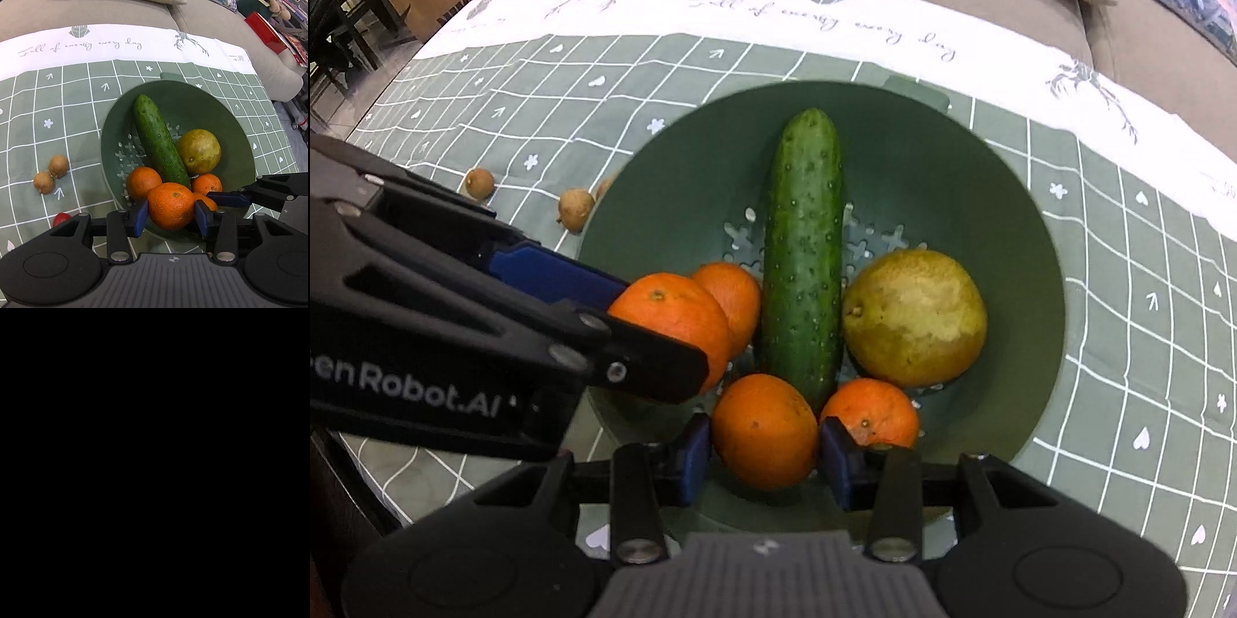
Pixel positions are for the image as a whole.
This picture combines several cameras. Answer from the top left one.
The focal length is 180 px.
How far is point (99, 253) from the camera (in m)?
0.185
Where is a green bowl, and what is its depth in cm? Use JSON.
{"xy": [225, 129], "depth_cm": 25.2}
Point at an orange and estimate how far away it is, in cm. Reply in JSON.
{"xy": [171, 205], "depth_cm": 13.9}
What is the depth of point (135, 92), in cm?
19.3
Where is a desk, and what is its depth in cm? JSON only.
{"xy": [27, 108], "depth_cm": 19.5}
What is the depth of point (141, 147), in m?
0.259
